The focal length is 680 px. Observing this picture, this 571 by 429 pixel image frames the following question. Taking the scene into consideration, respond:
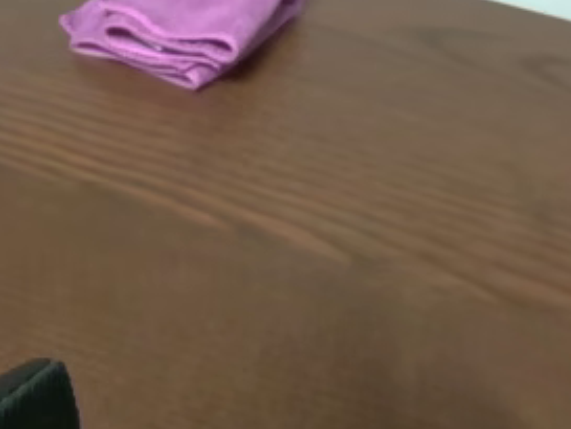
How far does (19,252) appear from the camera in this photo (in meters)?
0.317

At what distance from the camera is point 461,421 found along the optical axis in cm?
27.1

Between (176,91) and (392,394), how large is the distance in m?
0.230

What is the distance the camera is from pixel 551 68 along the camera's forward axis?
1.620ft

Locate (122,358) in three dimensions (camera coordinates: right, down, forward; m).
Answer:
(-0.062, 0.056, 0.282)

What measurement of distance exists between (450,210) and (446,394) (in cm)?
11.5

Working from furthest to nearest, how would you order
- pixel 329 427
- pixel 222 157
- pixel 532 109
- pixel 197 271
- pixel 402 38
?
pixel 402 38 → pixel 532 109 → pixel 222 157 → pixel 197 271 → pixel 329 427

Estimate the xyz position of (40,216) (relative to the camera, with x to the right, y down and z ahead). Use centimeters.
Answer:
(-11.2, 0.0, 33.4)

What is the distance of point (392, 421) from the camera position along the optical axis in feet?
0.888

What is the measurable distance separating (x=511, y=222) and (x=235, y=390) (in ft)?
0.581

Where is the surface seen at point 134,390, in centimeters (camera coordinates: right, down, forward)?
(-5.5, 6.6, 27.3)

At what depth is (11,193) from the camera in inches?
13.53

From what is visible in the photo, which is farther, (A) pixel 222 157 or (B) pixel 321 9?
(B) pixel 321 9

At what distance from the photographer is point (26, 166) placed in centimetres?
35.8

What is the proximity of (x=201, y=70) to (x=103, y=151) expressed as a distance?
0.081 meters

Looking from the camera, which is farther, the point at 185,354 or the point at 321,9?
the point at 321,9

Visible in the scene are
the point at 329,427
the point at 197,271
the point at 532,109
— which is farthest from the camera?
the point at 532,109

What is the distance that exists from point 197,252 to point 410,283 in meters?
0.101

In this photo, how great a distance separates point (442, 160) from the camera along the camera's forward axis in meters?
0.396

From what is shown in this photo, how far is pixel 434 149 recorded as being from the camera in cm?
40.2

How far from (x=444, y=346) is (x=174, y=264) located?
126 millimetres

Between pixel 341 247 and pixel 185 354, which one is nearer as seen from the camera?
pixel 185 354

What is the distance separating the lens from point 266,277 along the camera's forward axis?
318mm
